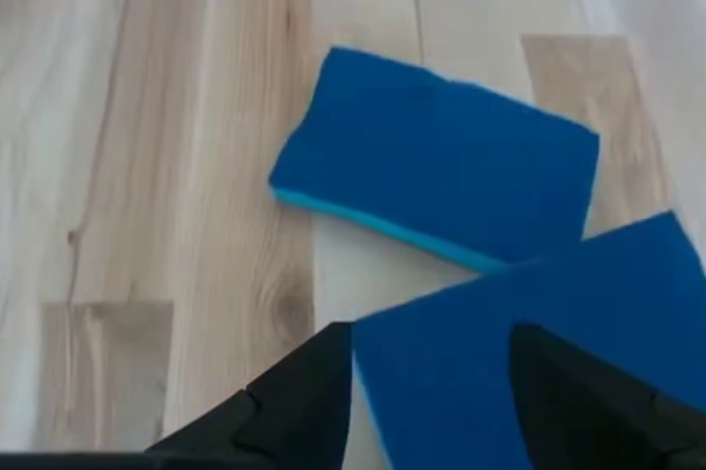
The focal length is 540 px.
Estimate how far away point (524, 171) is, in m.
0.182
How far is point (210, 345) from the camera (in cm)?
16.5
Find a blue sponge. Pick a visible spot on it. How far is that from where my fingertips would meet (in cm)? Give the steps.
Where the fingertips would meet: pixel (435, 350), depth ≈ 11.0 cm
Blue sponge: pixel (424, 158), depth ≈ 18.2 cm
Ahead = object depth - fingertip depth = 18.2 - 11.0 = 7.2 cm
Right of the fingertips ≈ 0.3 cm
Down from the fingertips ≈ -5.2 cm
Straight-line distance = sqrt(ahead^2 + right^2 + down^2) = sqrt(7.2^2 + 0.3^2 + (-5.2)^2) = 8.9 cm
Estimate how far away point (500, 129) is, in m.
0.188
